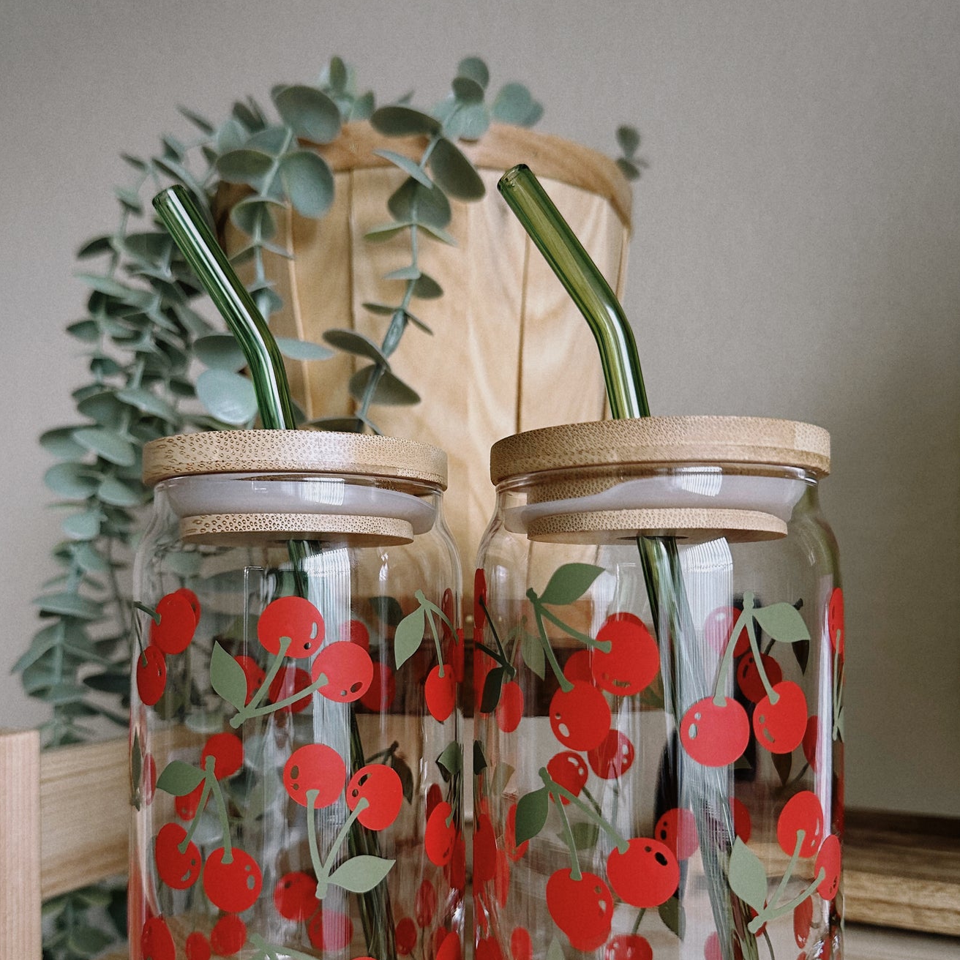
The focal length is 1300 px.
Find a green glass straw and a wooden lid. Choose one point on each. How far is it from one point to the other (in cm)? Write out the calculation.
Green glass straw: pixel (664, 603), depth ~ 26.3 cm
Wooden lid: pixel (664, 444), depth ~ 25.5 cm
Gap in the image plane ~ 3.1 cm
Depth gap = 26.3 - 25.5 = 0.8 cm
Distance = sqrt(gap in the image plane**2 + depth gap**2) = sqrt(3.1**2 + 0.8**2) = 3.2 cm
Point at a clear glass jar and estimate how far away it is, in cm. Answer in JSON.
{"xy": [658, 792], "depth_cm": 25.9}
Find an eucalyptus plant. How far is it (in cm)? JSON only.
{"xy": [181, 336], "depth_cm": 42.1}
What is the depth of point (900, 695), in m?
0.48
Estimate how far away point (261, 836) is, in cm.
28.1
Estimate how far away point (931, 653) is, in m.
0.48
